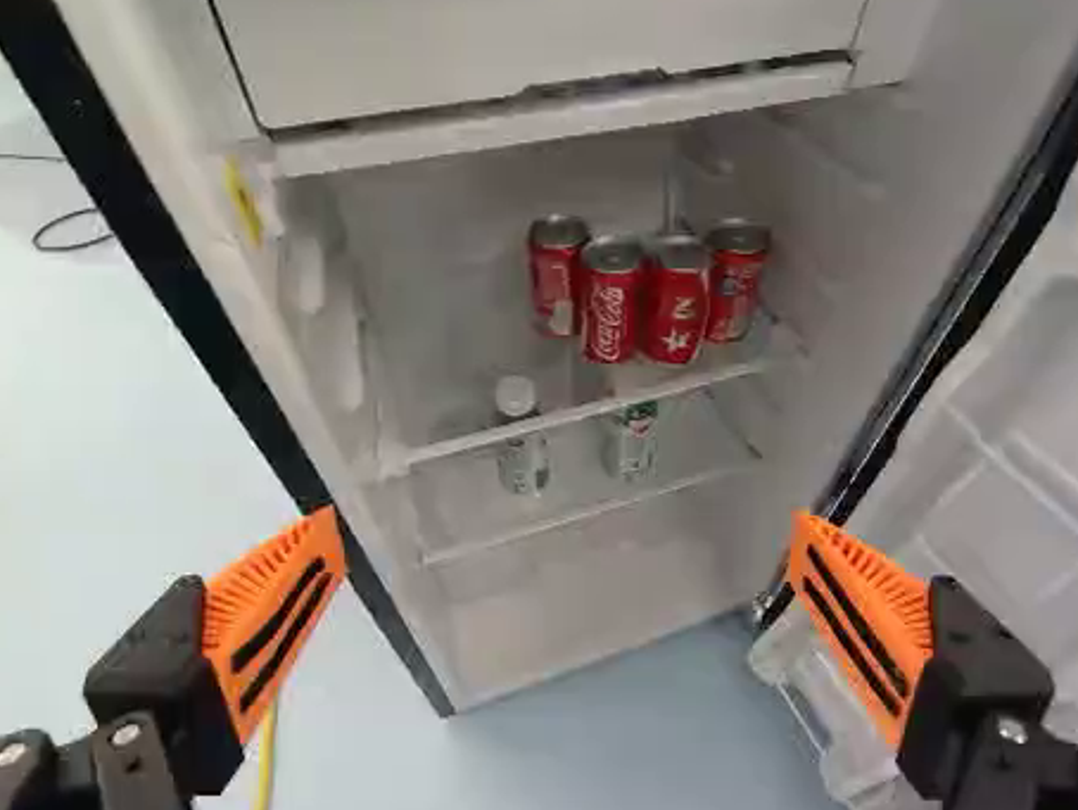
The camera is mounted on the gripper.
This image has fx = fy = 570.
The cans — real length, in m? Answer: 0.108
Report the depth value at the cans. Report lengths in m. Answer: 0.470
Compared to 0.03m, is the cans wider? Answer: Yes.
